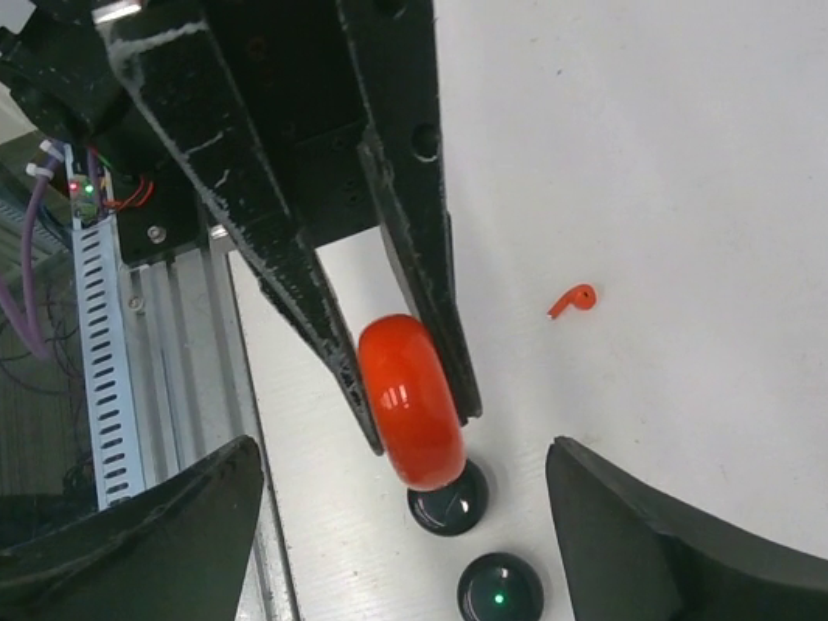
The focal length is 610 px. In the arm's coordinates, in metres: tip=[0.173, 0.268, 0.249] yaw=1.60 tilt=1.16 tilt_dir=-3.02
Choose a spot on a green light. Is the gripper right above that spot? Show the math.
Green light: at (500, 598)
Going straight down, the gripper lands at: (410, 452)
Error right in the image ~ 0.008 m
Error up in the image ~ -0.052 m
Image right, in the arm's axes = (cos(yaw), sin(yaw)) = (cos(1.60), sin(1.60)) = (-0.029, 1.000)
Image up, in the arm's axes = (-sin(yaw), cos(yaw)) = (-1.000, -0.029)
Move = error right * image right + error up * image up = 0.008 * (-0.029, 1.000) + (-0.052) * (-1.000, -0.029) = (0.052, 0.010) m
Target = tip + move = (0.173, 0.268) + (0.052, 0.010) = (0.225, 0.278) m
Length of the move = sqrt(0.052**2 + 0.010**2) = 0.053 m
Lined up (within 0.02 m)? 0.053 >= 0.02, so no
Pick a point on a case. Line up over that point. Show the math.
Case: at (412, 399)
Going straight down, the gripper lands at: (410, 452)
Error right in the image ~ 0.001 m
Error up in the image ~ 0.012 m
Image right, in the arm's axes = (cos(yaw), sin(yaw)) = (cos(1.60), sin(1.60)) = (-0.029, 1.000)
Image up, in the arm's axes = (-sin(yaw), cos(yaw)) = (-1.000, -0.029)
Move = error right * image right + error up * image up = 0.001 * (-0.029, 1.000) + 0.012 * (-1.000, -0.029) = (-0.012, 0.001) m
Target = tip + move = (0.173, 0.268) + (-0.012, 0.001) = (0.161, 0.269) m
Length of the move = sqrt((-0.012)**2 + 0.001**2) = 0.012 m
Lined up to begin with (within 0.02 m)? 0.012 < 0.02, so yes
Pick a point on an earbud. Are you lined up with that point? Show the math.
Earbud: at (574, 298)
Going straight down, the gripper lands at: (410, 452)
Error right in the image ~ 0.060 m
Error up in the image ~ 0.127 m
Image right, in the arm's axes = (cos(yaw), sin(yaw)) = (cos(1.60), sin(1.60)) = (-0.029, 1.000)
Image up, in the arm's axes = (-sin(yaw), cos(yaw)) = (-1.000, -0.029)
Move = error right * image right + error up * image up = 0.060 * (-0.029, 1.000) + 0.127 * (-1.000, -0.029) = (-0.129, 0.056) m
Target = tip + move = (0.173, 0.268) + (-0.129, 0.056) = (0.044, 0.324) m
Length of the move = sqrt((-0.129)**2 + 0.056**2) = 0.141 m
Lined up (within 0.02 m)? 0.141 >= 0.02, so no
